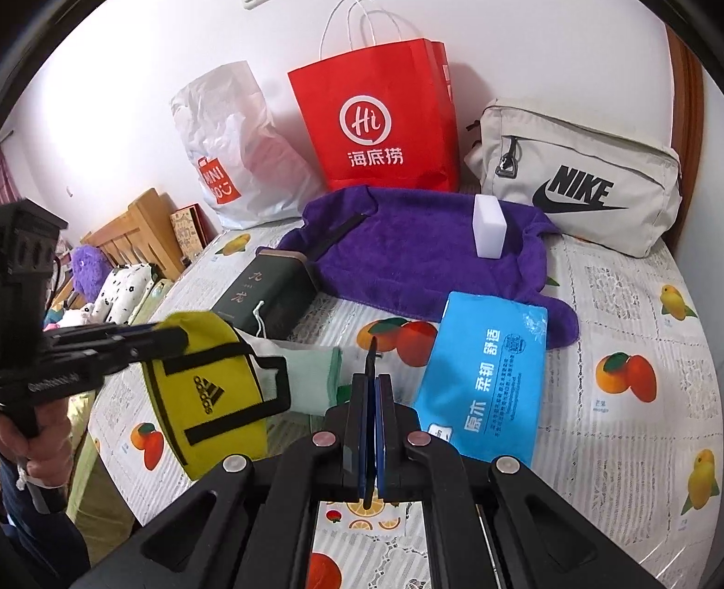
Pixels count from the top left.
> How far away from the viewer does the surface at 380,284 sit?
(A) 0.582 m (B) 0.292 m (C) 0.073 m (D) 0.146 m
B
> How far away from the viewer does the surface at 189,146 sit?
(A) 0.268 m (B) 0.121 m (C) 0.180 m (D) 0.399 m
D
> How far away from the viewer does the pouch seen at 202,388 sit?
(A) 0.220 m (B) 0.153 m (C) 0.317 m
B
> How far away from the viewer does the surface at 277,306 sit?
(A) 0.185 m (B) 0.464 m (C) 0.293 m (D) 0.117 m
C
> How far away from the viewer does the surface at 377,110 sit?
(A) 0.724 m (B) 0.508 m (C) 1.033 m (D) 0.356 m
D
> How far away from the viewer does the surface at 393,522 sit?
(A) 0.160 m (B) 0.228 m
A
